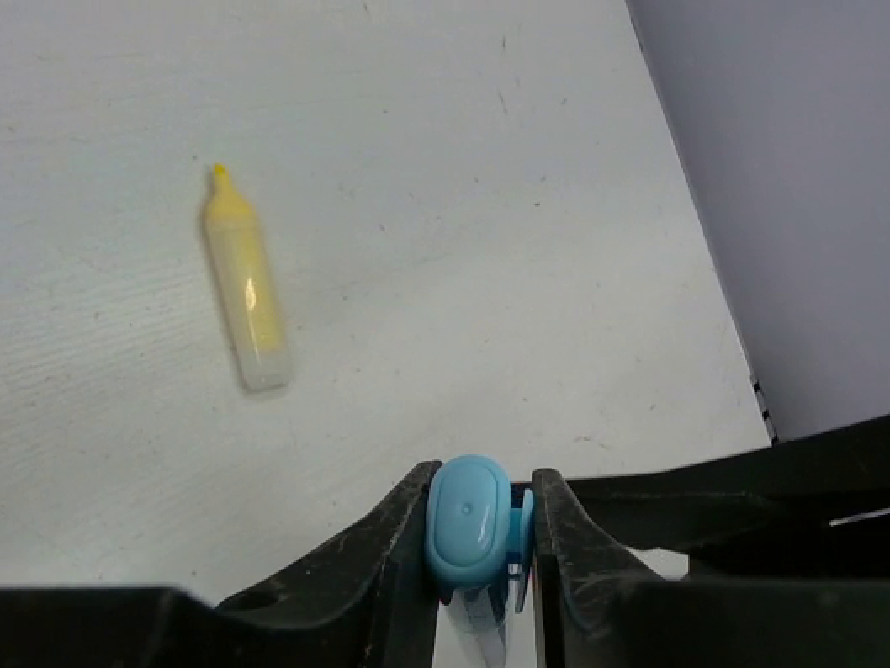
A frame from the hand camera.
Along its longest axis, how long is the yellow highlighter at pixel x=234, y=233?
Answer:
The estimated length of the yellow highlighter at pixel x=234, y=233 is 0.10 meters.
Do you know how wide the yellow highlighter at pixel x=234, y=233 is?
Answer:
The breadth of the yellow highlighter at pixel x=234, y=233 is about 0.02 meters.
